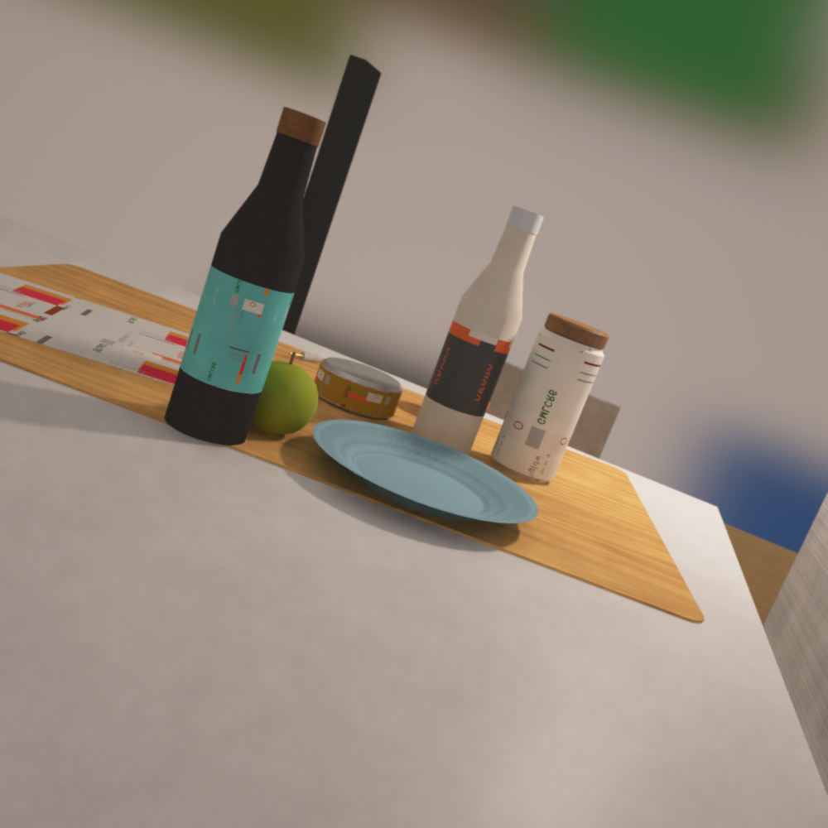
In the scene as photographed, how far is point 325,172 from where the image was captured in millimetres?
3766

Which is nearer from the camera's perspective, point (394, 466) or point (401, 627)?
point (401, 627)

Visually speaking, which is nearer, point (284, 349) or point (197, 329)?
point (197, 329)

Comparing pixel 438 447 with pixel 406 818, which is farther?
pixel 438 447

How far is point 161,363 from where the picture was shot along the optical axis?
0.780 metres

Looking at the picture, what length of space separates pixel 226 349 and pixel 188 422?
59mm

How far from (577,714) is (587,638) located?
9.9 centimetres

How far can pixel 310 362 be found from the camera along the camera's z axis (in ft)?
3.306

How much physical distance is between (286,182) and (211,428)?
0.175 metres

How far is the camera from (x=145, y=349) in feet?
2.635

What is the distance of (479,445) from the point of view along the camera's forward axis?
0.909 meters

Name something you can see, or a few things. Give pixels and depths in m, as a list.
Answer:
- bottle (247, 294): 0.600 m
- can (358, 388): 0.836 m

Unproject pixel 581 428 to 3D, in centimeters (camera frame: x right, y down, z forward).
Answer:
(76.4, 6.6, 408.2)

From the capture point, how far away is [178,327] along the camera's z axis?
939 millimetres

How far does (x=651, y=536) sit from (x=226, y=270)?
0.446 metres

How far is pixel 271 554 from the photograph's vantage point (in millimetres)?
491

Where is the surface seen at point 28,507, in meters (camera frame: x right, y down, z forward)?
(-0.190, 0.046, 0.442)

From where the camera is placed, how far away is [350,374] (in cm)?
84.0
